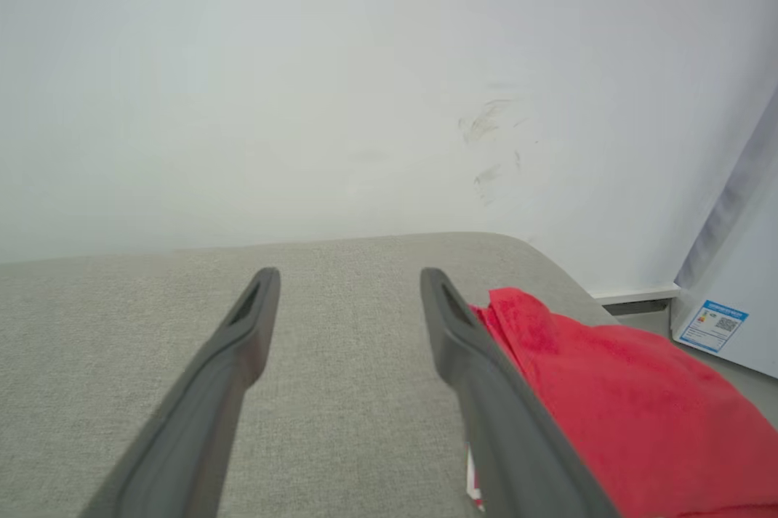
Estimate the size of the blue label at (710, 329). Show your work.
Physical size ≈ 10.7 cm
Endpoints: (697, 347), (728, 307)
Size in pixels = √((728 − 697)² + (347 − 307)²) = 51 px
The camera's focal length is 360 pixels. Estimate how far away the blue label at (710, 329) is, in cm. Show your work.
Distance from the camera = focal length × physical size ÷ size in pixels = 360 × 10.7 ÷ 51 = 75.5 cm
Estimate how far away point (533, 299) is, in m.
0.27
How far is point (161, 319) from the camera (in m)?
0.33
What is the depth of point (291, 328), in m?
0.32
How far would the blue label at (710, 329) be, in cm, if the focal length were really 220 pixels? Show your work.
Distance from the camera = focal length × physical size ÷ size in pixels = 220 × 10.7 ÷ 51 = 46.2 cm
